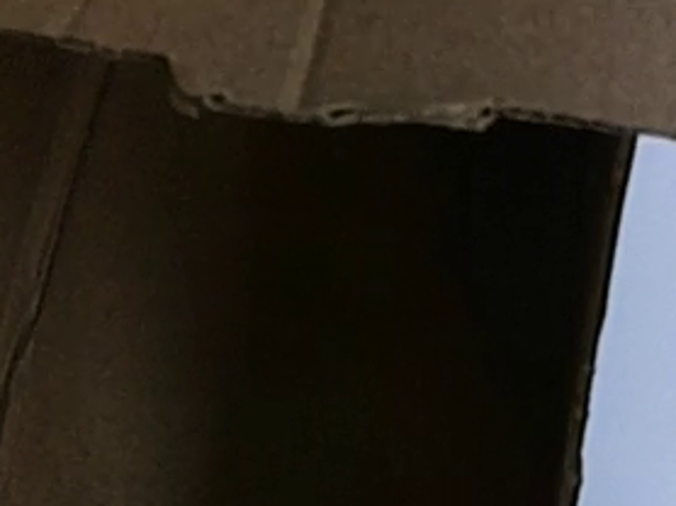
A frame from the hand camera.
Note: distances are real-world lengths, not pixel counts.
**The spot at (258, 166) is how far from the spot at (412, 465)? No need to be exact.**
around 5 cm

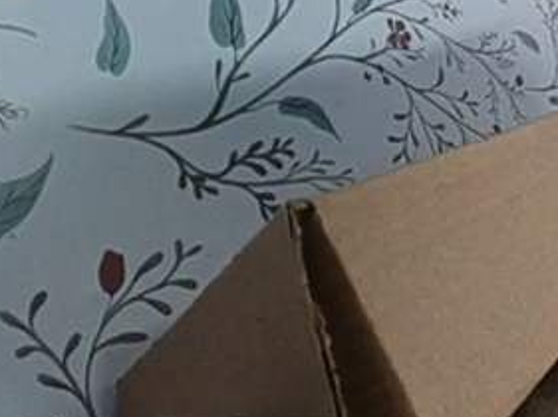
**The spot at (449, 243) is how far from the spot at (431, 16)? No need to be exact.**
around 20 cm

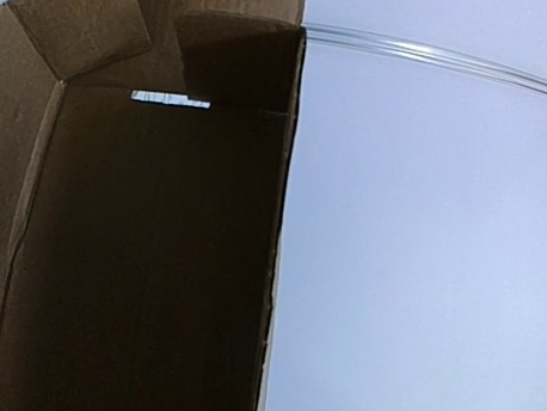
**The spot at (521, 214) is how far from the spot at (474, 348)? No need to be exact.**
around 30 cm

